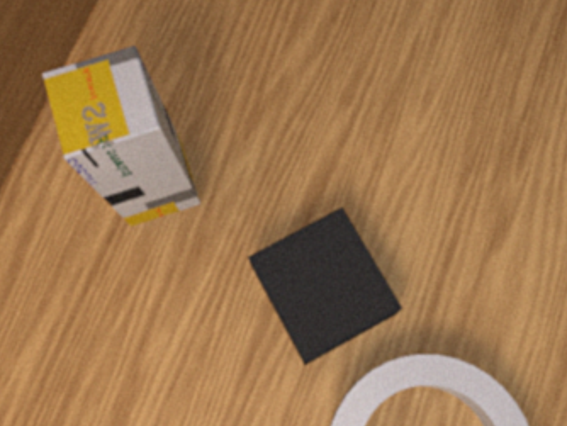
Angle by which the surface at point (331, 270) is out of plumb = 90 deg
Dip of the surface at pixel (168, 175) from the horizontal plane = 90 deg
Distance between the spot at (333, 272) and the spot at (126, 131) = 132 millimetres
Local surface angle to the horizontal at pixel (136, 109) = 0 deg
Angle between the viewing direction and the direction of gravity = 17 deg
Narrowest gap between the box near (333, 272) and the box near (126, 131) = 51 millimetres
